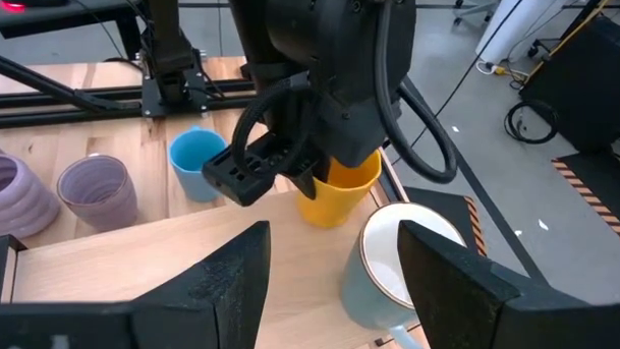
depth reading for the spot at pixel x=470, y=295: 6.8 cm
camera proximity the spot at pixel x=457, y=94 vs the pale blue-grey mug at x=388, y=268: the pale blue-grey mug at x=388, y=268
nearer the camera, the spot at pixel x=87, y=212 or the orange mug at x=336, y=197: the orange mug at x=336, y=197
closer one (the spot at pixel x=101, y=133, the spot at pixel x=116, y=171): the spot at pixel x=116, y=171
